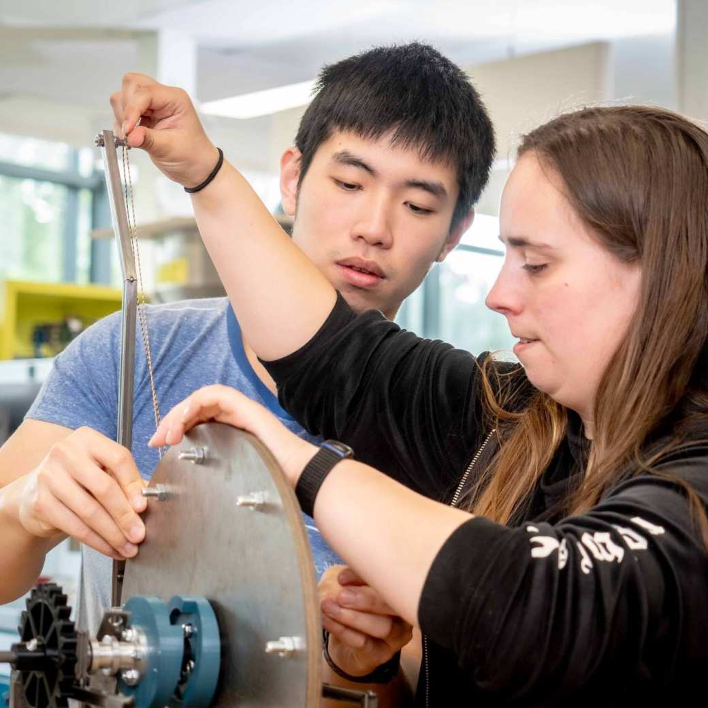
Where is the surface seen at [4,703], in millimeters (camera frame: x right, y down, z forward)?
(-417, 417, 1241)

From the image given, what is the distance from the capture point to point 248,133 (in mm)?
6672

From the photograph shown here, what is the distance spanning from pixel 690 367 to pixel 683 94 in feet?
8.68

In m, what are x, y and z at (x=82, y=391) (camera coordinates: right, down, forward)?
(-0.35, 0.05, 1.32)

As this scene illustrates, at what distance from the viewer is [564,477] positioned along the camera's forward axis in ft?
3.29

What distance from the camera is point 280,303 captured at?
3.56ft

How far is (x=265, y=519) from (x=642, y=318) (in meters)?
0.38

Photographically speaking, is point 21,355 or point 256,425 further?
point 21,355

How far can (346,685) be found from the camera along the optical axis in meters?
0.96

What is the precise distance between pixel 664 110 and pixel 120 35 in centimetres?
466

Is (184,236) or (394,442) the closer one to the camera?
(394,442)

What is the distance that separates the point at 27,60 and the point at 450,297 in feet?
10.4

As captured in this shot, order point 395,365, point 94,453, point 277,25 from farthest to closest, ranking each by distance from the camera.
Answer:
point 277,25 → point 395,365 → point 94,453

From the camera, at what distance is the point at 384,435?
116 centimetres

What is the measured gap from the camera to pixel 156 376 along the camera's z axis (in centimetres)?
135

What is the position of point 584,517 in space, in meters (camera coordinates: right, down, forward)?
(0.16, 0.12, 0.74)

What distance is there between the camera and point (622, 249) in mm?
886

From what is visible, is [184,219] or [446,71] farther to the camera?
[184,219]

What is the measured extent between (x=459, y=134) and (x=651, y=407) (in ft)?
2.24

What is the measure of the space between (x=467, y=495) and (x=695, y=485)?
1.18ft

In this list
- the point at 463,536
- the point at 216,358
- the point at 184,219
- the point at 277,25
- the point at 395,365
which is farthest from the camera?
the point at 277,25

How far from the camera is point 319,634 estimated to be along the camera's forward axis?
2.12ft

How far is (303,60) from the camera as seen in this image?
19.0ft
